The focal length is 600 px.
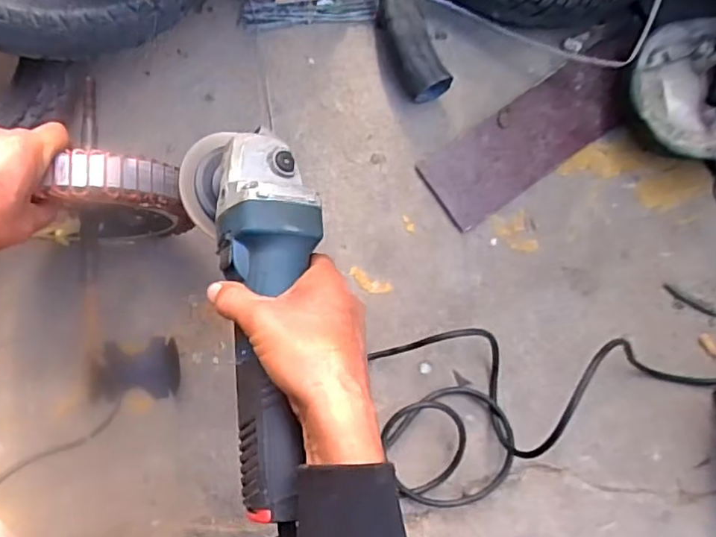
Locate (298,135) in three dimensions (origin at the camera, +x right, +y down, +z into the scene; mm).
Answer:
(-67, -146, 650)

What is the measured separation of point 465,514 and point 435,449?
73 mm

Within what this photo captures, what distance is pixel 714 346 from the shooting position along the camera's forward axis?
2.338ft

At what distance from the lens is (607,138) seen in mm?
715

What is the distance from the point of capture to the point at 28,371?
54.3cm

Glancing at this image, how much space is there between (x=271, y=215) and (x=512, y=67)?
0.43m

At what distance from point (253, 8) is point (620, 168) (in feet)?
1.46

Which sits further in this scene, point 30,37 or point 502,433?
point 502,433

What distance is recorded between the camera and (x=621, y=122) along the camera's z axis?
0.72 meters

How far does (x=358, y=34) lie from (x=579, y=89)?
0.26 metres

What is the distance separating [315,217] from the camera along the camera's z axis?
0.42 m

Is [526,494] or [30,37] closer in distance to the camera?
[30,37]

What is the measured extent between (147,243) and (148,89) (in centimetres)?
17.4

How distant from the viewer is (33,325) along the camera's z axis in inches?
21.71

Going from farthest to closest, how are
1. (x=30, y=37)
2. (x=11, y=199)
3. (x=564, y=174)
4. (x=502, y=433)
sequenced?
(x=564, y=174)
(x=502, y=433)
(x=30, y=37)
(x=11, y=199)

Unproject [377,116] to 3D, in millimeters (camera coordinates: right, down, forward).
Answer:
(17, -167, 667)

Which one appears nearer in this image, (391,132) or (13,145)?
(13,145)

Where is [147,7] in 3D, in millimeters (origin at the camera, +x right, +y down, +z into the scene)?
(-195, -242, 527)

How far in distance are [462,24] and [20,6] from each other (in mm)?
467

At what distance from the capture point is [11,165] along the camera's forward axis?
361 mm

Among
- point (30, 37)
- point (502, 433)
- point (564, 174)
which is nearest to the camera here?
point (30, 37)

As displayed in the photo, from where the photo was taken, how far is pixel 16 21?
475mm

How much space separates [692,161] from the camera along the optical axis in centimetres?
72.3
